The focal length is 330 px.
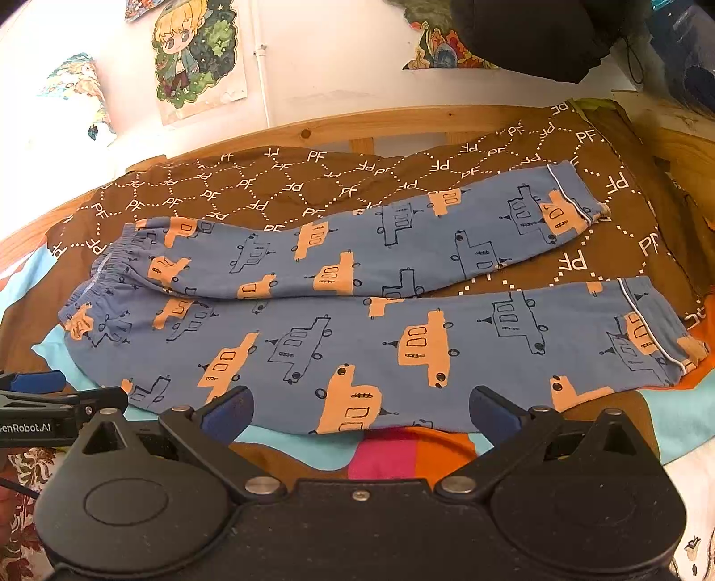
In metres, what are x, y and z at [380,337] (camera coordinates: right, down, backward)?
(0.016, 0.024, -0.289)

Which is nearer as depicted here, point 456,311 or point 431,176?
point 456,311

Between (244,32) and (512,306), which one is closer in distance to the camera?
(512,306)

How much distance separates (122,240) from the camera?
385mm

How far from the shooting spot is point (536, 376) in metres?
0.206

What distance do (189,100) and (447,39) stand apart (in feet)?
1.954

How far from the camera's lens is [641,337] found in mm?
199

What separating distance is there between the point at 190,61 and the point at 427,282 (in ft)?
2.491

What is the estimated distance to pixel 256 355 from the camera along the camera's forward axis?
28.4 cm

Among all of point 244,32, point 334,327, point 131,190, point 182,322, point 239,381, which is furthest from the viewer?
point 244,32

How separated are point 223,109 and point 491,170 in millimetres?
597

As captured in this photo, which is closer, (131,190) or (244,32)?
(131,190)

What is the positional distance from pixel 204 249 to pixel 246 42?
0.515 metres

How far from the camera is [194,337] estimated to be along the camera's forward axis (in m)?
0.326

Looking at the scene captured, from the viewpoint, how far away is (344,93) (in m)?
0.589

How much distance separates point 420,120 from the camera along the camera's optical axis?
1.807 feet

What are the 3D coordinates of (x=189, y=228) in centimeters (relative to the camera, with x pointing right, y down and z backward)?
(-25.7, -12.1, -44.3)

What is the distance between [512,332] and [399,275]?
5.46 inches

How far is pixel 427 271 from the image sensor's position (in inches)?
13.65

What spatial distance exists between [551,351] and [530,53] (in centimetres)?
39.9

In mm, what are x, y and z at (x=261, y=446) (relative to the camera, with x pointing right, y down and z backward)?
(-61, 83, -185)

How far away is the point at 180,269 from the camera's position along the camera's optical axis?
0.382m

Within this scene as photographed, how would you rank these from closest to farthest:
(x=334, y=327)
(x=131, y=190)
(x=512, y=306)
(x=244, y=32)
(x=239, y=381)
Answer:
(x=239, y=381) < (x=512, y=306) < (x=334, y=327) < (x=131, y=190) < (x=244, y=32)
